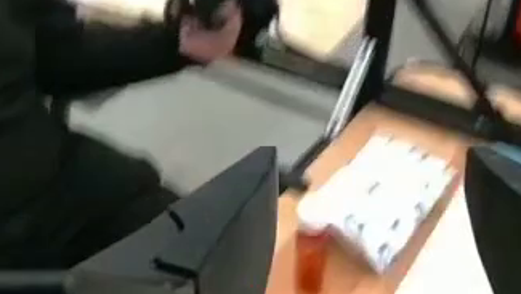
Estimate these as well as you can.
Which direction, right or left, would you tug the packet located at [383, 195] to get it nearer the middle of the image?
1: right
2: left
Answer:
2
If someone accidentally deleted half the image and the packet located at [383, 195] survived, which half went, left or right?
1: left
2: right
Answer:
1
If the image is covered over from the bottom upward, is the packet located at [383, 195] hidden before the bottle located at [310, 257]?
1: yes
2: no
Answer:
2
